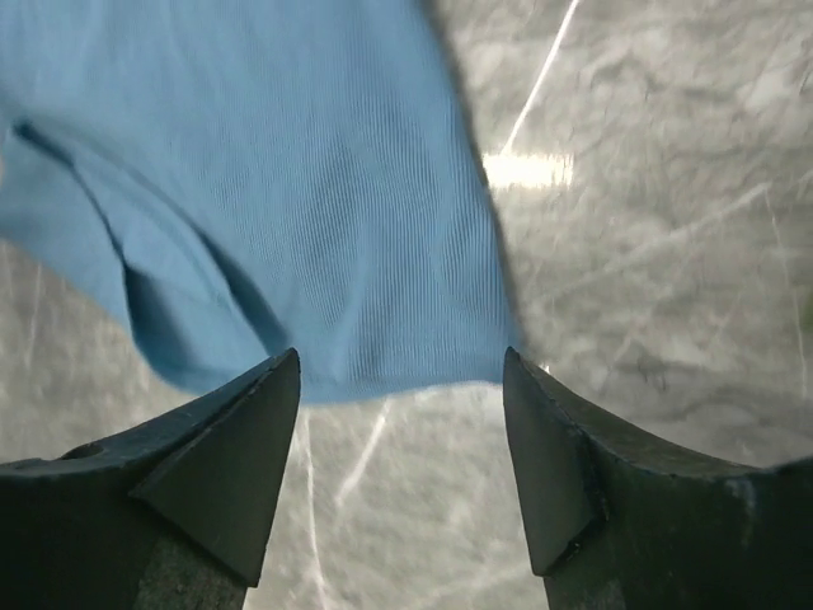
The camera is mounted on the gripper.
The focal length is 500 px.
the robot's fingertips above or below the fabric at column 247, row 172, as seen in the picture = below
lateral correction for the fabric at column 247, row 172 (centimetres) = 8.2 left
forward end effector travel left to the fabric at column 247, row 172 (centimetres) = 13.2
